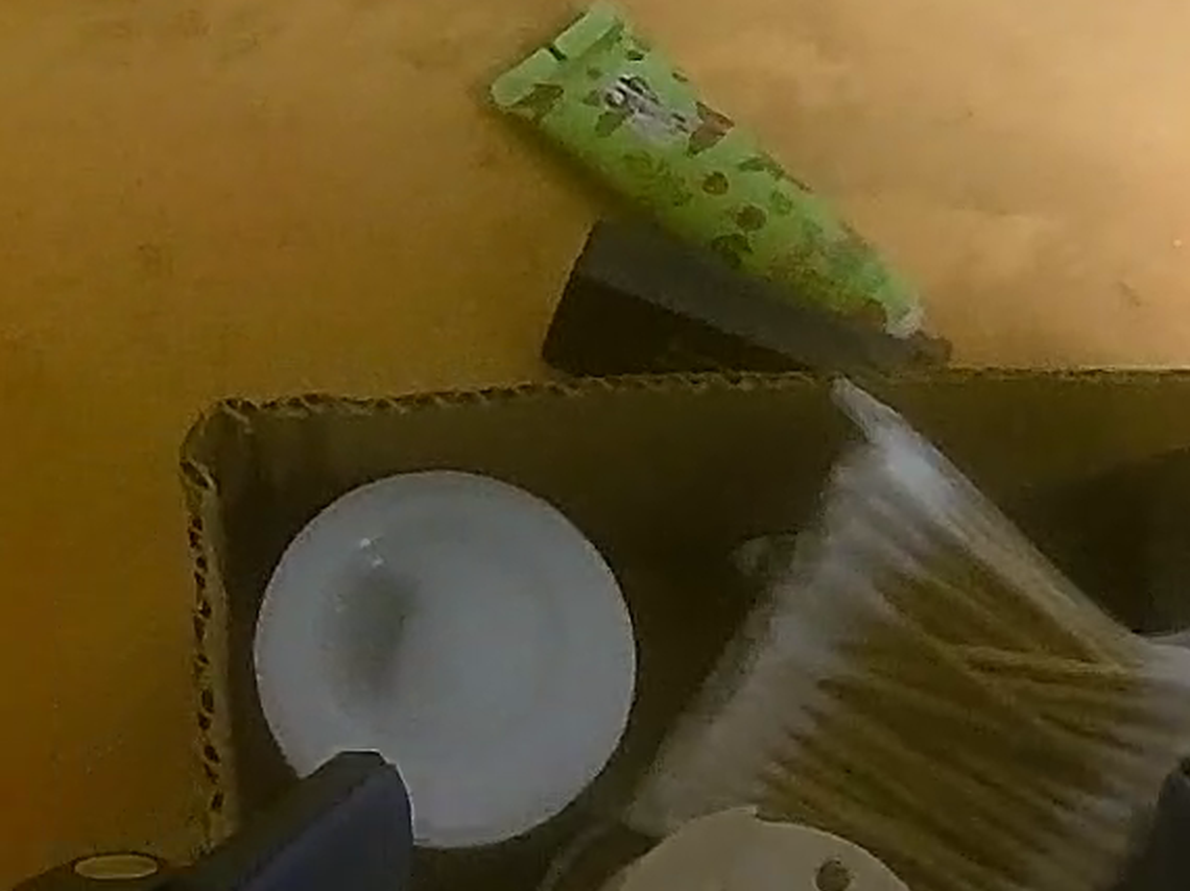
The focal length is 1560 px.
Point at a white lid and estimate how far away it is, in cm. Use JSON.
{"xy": [441, 656], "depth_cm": 21.6}
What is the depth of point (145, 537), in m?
0.273
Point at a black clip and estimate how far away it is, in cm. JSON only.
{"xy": [706, 324], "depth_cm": 28.8}
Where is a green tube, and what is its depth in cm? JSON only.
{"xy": [706, 165], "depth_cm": 31.9}
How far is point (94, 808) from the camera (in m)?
0.251
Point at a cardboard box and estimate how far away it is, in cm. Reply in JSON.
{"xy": [798, 407], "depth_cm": 23.9}
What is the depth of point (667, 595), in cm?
28.6
